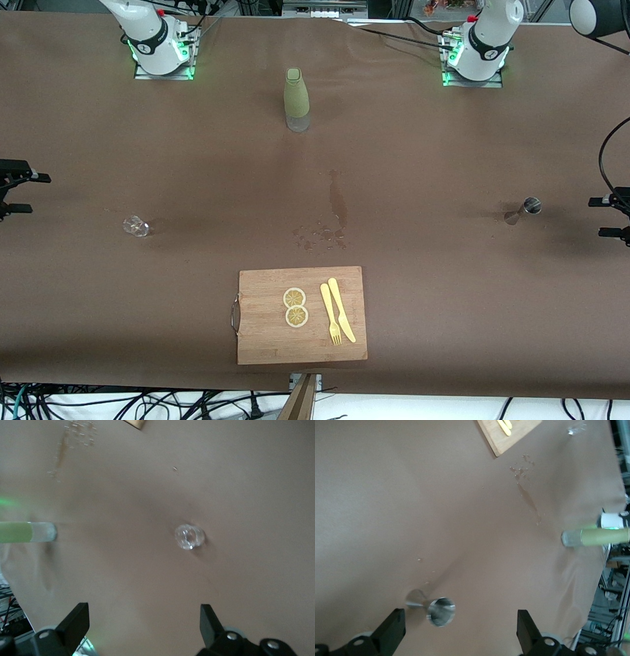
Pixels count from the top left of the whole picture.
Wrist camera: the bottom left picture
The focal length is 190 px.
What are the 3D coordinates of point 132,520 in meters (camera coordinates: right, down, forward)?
(-0.073, -0.050, 0.524)

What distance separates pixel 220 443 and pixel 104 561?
17.35 inches

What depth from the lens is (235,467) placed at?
1.265ft

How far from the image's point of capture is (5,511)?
2.932ft

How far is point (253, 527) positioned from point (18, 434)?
993 mm

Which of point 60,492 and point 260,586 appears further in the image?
point 60,492

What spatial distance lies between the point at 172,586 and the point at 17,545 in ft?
2.544

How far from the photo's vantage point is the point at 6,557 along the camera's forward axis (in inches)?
35.64

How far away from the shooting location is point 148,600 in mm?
509

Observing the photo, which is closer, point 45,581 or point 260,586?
point 260,586

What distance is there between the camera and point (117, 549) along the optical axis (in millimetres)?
555

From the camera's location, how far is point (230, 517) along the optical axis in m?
0.396

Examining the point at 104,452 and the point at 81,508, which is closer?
the point at 104,452

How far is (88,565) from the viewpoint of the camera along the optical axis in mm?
622

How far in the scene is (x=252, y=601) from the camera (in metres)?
0.382

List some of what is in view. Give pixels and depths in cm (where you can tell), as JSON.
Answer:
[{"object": "glass", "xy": [189, 536]}, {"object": "table", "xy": [143, 624], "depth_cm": 52.1}]

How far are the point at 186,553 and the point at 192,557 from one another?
0.63 inches

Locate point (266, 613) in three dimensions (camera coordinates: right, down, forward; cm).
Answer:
(21.1, 14.7, 37.1)
